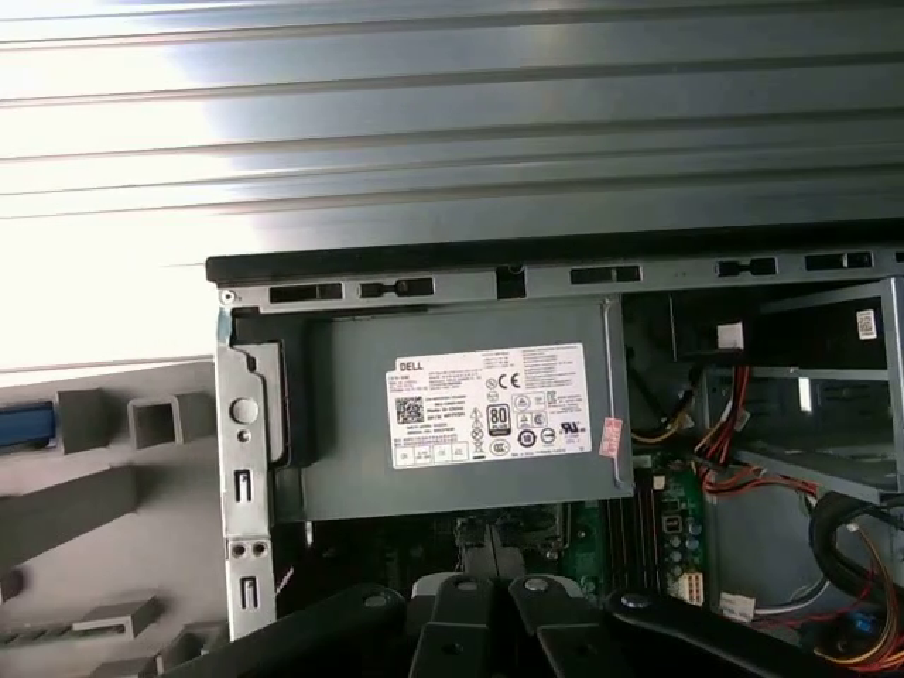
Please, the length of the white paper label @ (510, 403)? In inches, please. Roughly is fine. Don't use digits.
three inches
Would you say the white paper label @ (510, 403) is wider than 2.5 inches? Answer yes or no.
no
